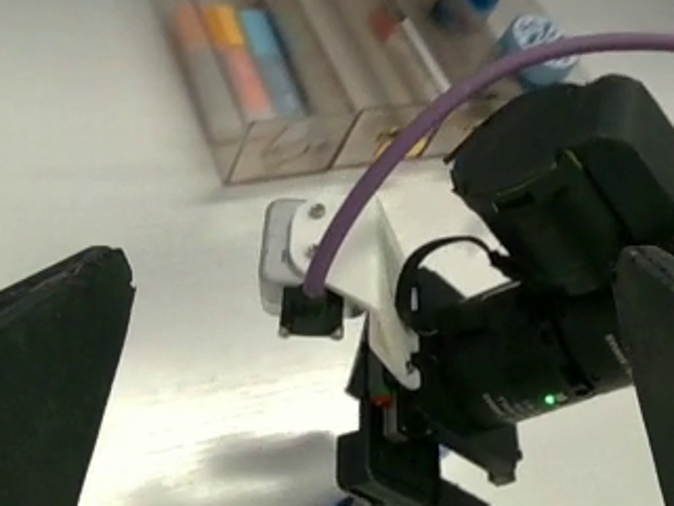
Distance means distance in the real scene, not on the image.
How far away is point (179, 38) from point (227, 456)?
0.29m

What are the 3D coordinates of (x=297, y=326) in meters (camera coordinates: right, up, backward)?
(-0.014, -0.026, -0.304)

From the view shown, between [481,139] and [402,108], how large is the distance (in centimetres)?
26.6

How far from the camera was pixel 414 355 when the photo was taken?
332 mm

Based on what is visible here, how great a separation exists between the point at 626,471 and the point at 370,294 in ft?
1.05

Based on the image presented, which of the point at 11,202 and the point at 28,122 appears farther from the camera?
the point at 28,122

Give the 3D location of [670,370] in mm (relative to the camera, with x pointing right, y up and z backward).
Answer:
(50, -18, -122)

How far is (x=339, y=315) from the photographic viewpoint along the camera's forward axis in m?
0.31

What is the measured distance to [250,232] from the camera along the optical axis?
537mm

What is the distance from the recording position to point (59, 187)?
0.51 m

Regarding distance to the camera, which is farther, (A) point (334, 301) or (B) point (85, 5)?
(B) point (85, 5)

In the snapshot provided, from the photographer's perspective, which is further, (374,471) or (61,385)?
(374,471)

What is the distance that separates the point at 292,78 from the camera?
599 millimetres

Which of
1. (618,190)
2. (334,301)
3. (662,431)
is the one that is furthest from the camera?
(334,301)

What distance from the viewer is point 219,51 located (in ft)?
1.93

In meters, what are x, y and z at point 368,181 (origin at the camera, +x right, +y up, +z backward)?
(0.012, 0.026, -0.296)

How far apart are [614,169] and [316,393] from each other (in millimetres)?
278

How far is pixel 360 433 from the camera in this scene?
1.061ft

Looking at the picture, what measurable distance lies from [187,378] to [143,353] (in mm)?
28

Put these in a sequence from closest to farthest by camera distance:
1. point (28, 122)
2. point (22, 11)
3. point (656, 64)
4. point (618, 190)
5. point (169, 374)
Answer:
point (618, 190)
point (169, 374)
point (28, 122)
point (22, 11)
point (656, 64)

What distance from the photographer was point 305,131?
1.734 feet

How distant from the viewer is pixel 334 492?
466 millimetres

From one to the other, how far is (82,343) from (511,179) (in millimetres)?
171
